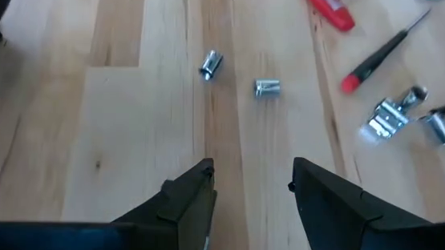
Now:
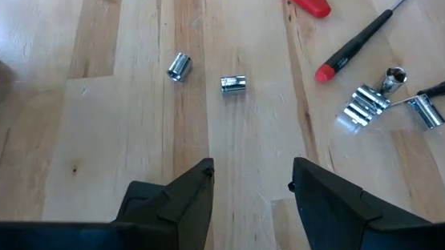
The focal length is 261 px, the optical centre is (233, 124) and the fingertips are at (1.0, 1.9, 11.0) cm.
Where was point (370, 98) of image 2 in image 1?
[392, 113]
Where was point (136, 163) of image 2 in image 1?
[166, 162]
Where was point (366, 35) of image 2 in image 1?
[386, 51]
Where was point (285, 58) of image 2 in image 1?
[311, 65]
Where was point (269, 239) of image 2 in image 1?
[301, 242]
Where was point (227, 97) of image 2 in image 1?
[258, 99]
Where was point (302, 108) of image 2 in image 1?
[329, 116]
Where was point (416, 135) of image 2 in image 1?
[430, 149]
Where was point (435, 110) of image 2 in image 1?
out of view
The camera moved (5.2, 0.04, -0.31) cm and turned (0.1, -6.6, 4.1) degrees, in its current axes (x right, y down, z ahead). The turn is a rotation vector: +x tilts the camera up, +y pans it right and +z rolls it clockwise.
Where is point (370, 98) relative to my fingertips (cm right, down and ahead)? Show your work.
Same point in image 1: (392, 113)
Lens distortion: small
Corrected for the turn = (392, 113) rotated by (-0.1, 6.6, -4.1) degrees = (435, 99)
Disparity in x = 435 - 370 = 65 px
Pixels from centre = 435 - 233 = 202 px
Depth = (focal length · move right - pixels from centre · move ahead) / disparity = (261 · 5.2 - 202 · (-0.31)) / 65 = (1357.2 - (-62.62)) / 65 = 1419.82 / 65 = 21.8 cm
Right of the camera = (x - centre x) · depth / focal length = (370 - 233) · 21.8 / 261 = 11.4 cm
Down from the camera = (y - centre y) · depth / focal length = (98 - 124) · 21.8 / 261 = -2.2 cm
Offset = (right, down, depth) - fingertips = (11.4, -2.2, 21.8) - (1.0, 1.9, 11.0) = (10.4, -4.1, 10.8) cm
Between the fingers? no
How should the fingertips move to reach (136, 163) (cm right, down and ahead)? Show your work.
Same point in image 1: (166, 162)
Lens distortion: small
Corrected for the turn = (166, 162) rotated by (-0.1, 6.6, -4.1) degrees = (200, 165)
Disparity in x = 200 - 136 = 64 px
Pixels from centre = 200 - 233 = -33 px
Depth = (focal length · move right - pixels from centre · move ahead) / disparity = (261 · 5.2 - (-33) · (-0.31)) / 64 = (1357.2 - 10.23) / 64 = 1346.97 / 64 = 21.0 cm
Right of the camera = (x - centre x) · depth / focal length = (136 - 233) · 21.0 / 261 = -7.8 cm
Down from the camera = (y - centre y) · depth / focal length = (163 - 124) · 21.0 / 261 = 3.1 cm
Offset = (right, down, depth) - fingertips = (-7.8, 3.1, 21.0) - (1.0, 1.9, 11.0) = (-8.8, 1.2, 10.0) cm
Between the fingers? no
